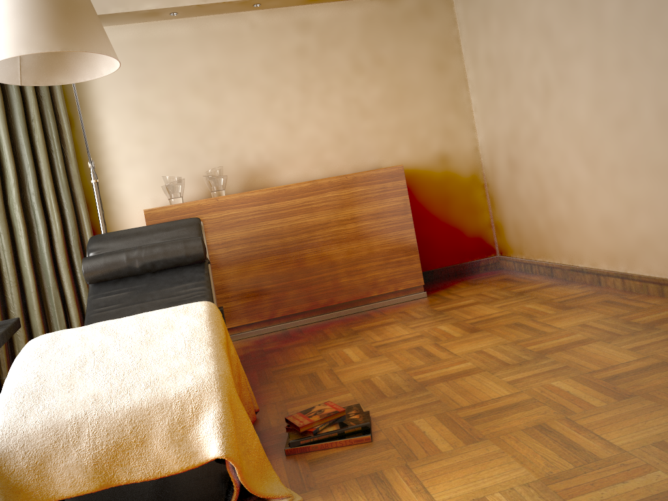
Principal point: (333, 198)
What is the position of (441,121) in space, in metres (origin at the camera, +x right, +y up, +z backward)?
(0.82, 0.59, -4.36)

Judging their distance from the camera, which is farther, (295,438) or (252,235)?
(252,235)

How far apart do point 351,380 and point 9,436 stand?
4.46ft

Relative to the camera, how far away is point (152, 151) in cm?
391

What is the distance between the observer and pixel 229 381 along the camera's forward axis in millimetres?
1567

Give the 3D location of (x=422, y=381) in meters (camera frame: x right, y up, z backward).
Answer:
(0.35, -0.72, -2.28)

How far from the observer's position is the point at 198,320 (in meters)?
1.79

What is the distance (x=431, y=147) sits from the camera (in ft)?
14.2

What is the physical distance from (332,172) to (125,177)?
1.42 meters

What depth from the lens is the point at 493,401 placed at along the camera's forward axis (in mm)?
1962

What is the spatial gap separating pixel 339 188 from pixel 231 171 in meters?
0.82

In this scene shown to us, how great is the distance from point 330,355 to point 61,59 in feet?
5.91

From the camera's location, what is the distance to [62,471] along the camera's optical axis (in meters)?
1.39

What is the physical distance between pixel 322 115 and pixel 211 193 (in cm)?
102

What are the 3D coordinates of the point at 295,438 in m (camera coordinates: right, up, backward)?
(-0.12, -0.77, -1.85)

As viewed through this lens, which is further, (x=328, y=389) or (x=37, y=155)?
(x=37, y=155)

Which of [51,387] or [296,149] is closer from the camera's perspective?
[51,387]

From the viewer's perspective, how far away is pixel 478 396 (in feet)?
6.66

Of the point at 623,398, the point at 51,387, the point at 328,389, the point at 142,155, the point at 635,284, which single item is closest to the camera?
the point at 51,387

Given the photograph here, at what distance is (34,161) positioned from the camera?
11.3 ft

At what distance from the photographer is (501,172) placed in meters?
4.17

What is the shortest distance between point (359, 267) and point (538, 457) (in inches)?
88.3

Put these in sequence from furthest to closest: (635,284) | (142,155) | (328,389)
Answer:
(142,155), (635,284), (328,389)
